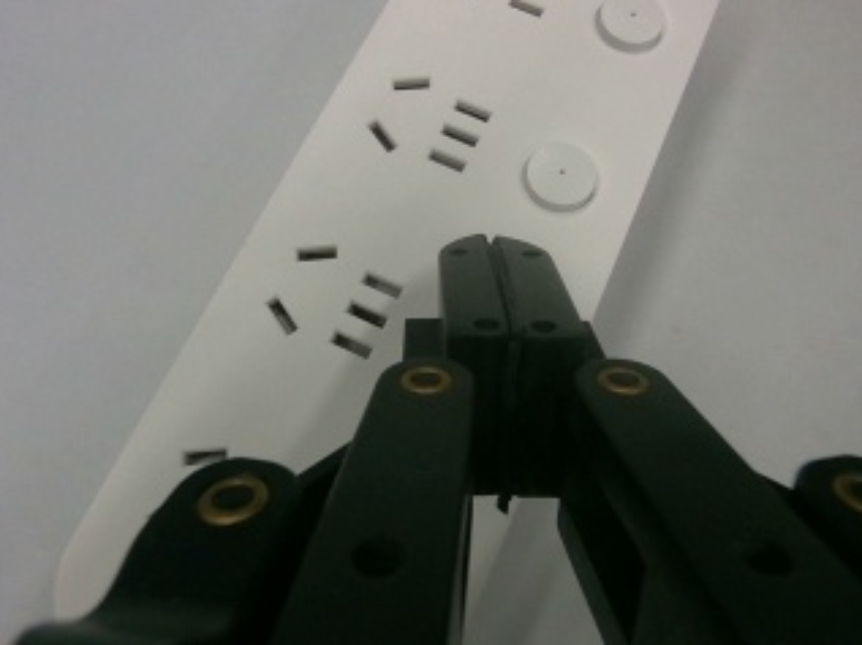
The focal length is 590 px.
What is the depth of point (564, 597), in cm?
12.7
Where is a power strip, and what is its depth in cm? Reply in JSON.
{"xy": [490, 129], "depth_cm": 12.4}
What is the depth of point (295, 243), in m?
0.116
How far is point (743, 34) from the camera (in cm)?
16.8
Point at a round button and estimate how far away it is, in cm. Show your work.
Location: (558, 167)
Edges: (526, 178), (596, 178)
Apparent span = 596 − 526 = 70 px
Actual span ≈ 1.4 cm
Distance from the camera = focal length × actual span / apparent span = 590 × 1.4 / 70 = 11.8 cm
